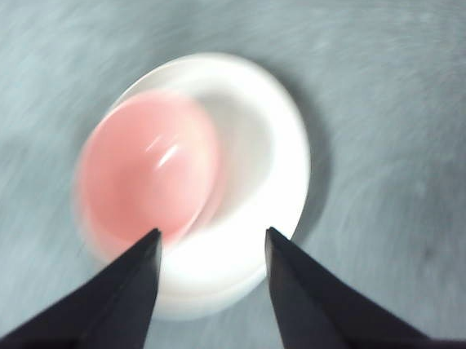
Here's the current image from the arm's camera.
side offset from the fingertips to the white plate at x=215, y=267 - 0.002 meters right
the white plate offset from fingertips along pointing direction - 0.119 meters
